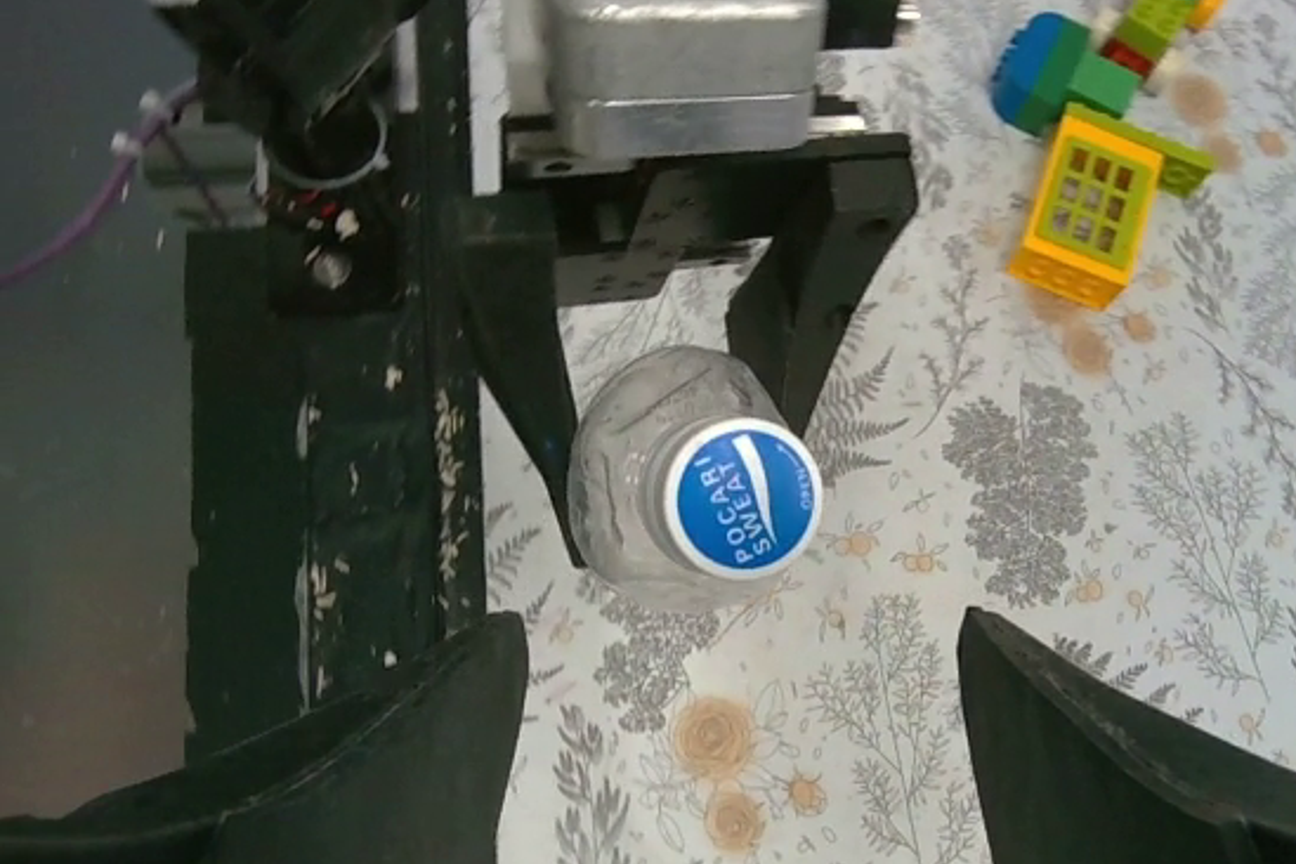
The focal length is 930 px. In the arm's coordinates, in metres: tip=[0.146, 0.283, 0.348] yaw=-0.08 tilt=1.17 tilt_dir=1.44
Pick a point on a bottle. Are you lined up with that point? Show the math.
Bottle: at (695, 494)
Where the gripper would land if lowered vertically: (672, 737)
Error right in the picture ≈ -0.008 m, after correcting for the viewing angle (in raw pixels, the point is right of the landing spot)
Error up in the picture ≈ 0.023 m
Picture right, in the arm's axes = (cos(yaw), sin(yaw)) = (cos(-0.08), sin(-0.08)) = (0.997, -0.080)
Picture up, in the arm's axes = (-sin(yaw), cos(yaw)) = (0.080, 0.997)
Move = error right × picture right + error up × picture up = -0.008 × (0.997, -0.080) + 0.023 × (0.080, 0.997) = (-0.006, 0.024) m
Goal = tip + move = (0.146, 0.283) + (-0.006, 0.024) = (0.140, 0.307) m
Distance to move = √((-0.006)² + 0.024²) = 0.025 m
Lined up (within 0.02 m)? 0.025 ≥ 0.02, so no
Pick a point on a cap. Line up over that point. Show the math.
Cap: at (742, 489)
Where the gripper would land if lowered vertically: (672, 737)
Error right in the picture ≈ 0.000 m
Error up in the picture ≈ 0.025 m
Picture right, in the arm's axes = (cos(yaw), sin(yaw)) = (cos(-0.08), sin(-0.08)) = (0.997, -0.080)
Picture up, in the arm's axes = (-sin(yaw), cos(yaw)) = (0.080, 0.997)
Move = error right × picture right + error up × picture up = 0.000 × (0.997, -0.080) + 0.025 × (0.080, 0.997) = (0.002, 0.025) m
Goal = tip + move = (0.146, 0.283) + (0.002, 0.025) = (0.148, 0.308) m
Distance to move = √(0.002² + 0.025²) = 0.025 m
Lined up already (within 0.02 m)? 0.025 ≥ 0.02, so no
